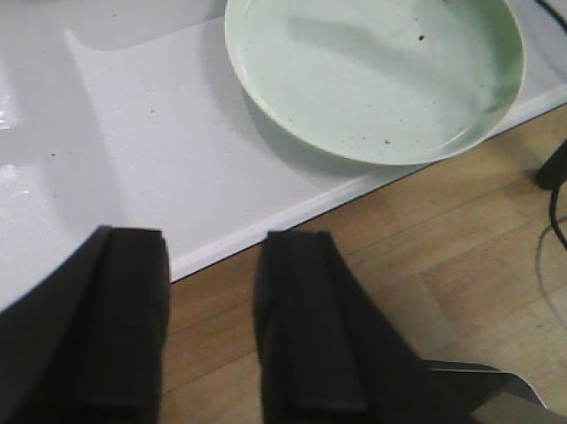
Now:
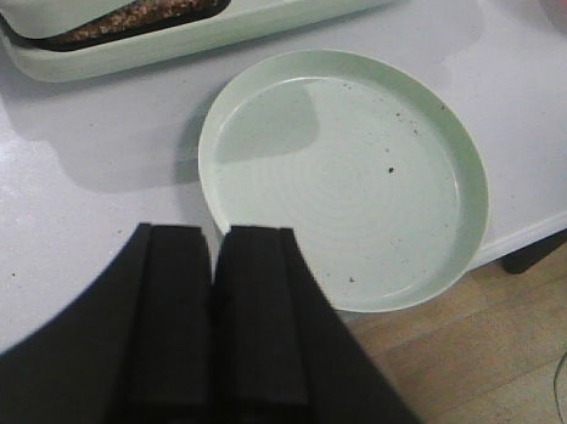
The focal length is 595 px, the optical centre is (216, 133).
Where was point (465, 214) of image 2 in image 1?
[500, 73]
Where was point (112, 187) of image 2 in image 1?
[141, 72]
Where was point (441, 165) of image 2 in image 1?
[472, 30]
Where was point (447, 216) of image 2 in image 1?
[481, 77]
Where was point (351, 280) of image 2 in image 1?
[386, 141]
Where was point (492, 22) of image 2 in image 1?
out of view
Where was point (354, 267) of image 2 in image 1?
[389, 131]
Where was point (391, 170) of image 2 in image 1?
[421, 38]
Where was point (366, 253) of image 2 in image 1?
[401, 117]
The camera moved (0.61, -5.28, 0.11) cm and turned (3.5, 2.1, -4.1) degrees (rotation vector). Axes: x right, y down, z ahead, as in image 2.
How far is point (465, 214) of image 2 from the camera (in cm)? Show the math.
Match in image 1: (500, 73)
Lens distortion: small
Corrected for the turn = (500, 73) rotated by (-3.5, -2.1, 4.1) degrees = (475, 129)
Disparity in y = 129 - 214 = -85 px
Pixels from centre = 129 - 133 = -4 px
Depth = (focal length * move down - pixels from centre * move ahead) / disparity = (595 * (-5.28) - (-4) * 0.11) / (-85) = (-3141.6 - (-0.44)) / (-85) = -3141.16 / (-85) = 37.0 cm
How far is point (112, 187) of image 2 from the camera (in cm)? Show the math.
Match in image 1: (141, 72)
Lens distortion: small
Corrected for the turn = (141, 72) rotated by (-3.5, -2.1, 4.1) degrees = (122, 102)
Disparity in y = 102 - 187 = -85 px
Pixels from centre = 102 - 133 = -31 px
Depth = (focal length * move down - pixels from centre * move ahead) / disparity = (595 * (-5.28) - (-31) * 0.11) / (-85) = (-3141.6 - (-3.41)) / (-85) = -3138.19 / (-85) = 36.9 cm
